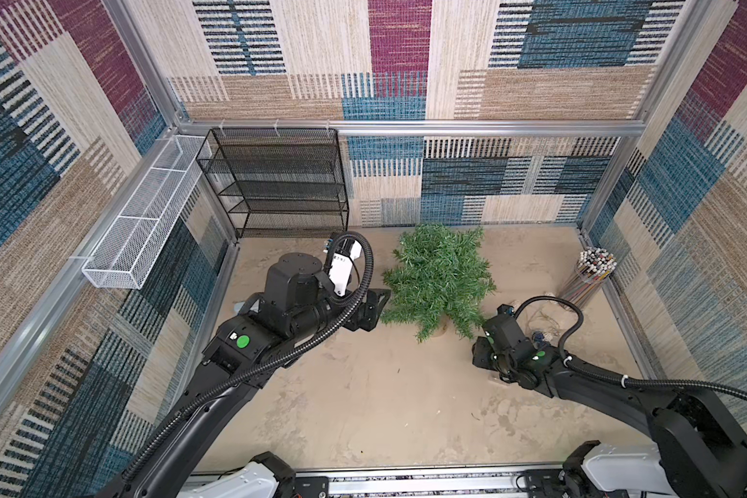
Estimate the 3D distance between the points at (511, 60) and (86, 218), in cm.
94.7
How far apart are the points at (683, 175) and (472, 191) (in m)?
0.532
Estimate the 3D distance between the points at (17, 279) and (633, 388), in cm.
91.1
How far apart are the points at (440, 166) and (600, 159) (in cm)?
46.6
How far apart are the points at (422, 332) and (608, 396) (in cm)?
36.0
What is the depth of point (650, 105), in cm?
91.8
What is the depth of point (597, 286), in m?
0.940
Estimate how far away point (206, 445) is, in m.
0.420
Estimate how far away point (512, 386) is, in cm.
89.3
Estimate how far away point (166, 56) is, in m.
0.833
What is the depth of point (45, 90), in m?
0.602
